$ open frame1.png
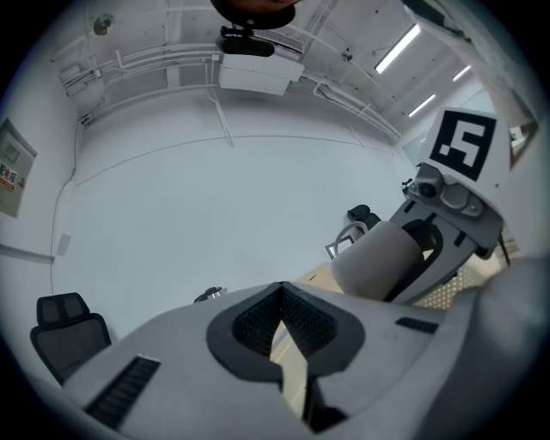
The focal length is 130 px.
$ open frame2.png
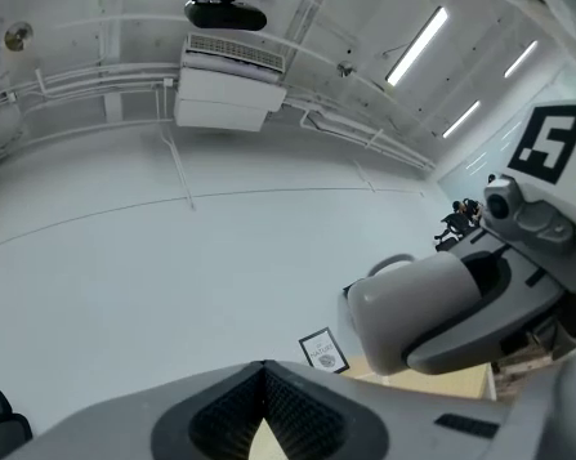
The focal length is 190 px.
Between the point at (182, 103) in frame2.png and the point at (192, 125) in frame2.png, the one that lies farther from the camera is the point at (192, 125) in frame2.png.
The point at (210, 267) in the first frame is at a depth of 68.3 cm.
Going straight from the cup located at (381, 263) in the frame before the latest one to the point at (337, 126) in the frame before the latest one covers 238.8 cm.
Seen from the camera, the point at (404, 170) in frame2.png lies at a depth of 382.1 cm.
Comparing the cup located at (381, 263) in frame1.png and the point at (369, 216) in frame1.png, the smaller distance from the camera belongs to the cup located at (381, 263) in frame1.png.
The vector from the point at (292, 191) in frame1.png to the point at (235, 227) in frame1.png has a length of 52.6 cm.
